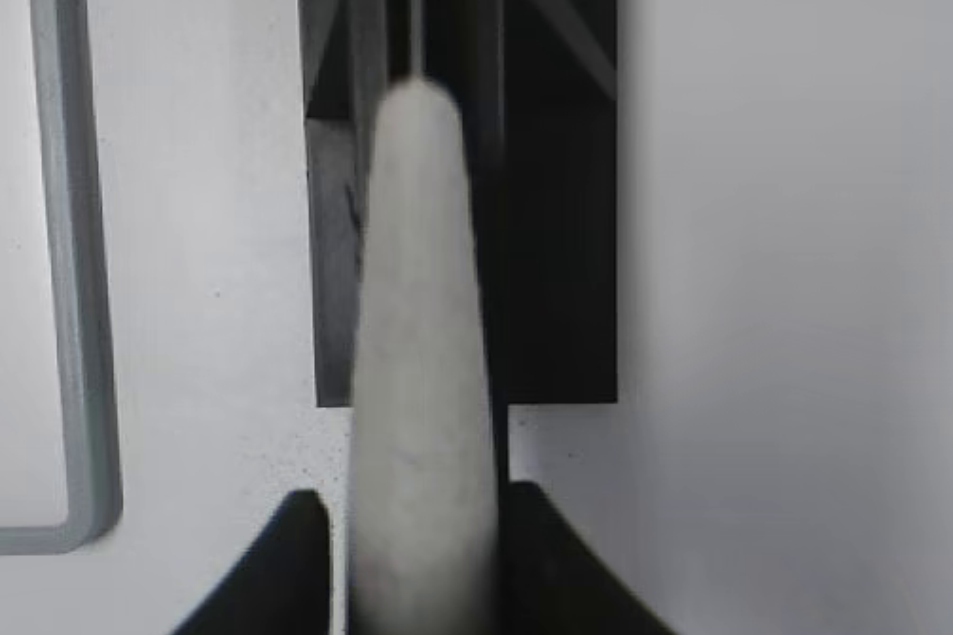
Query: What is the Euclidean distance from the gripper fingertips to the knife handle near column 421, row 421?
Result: Around 3.0 cm.
